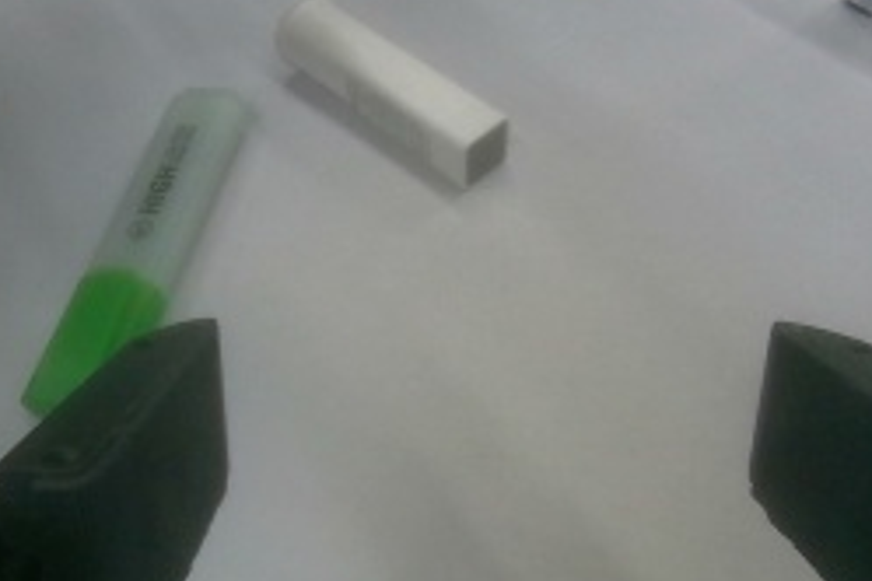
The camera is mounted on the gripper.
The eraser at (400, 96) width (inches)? 0.9 inches.
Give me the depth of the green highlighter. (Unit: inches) 8.0 inches.
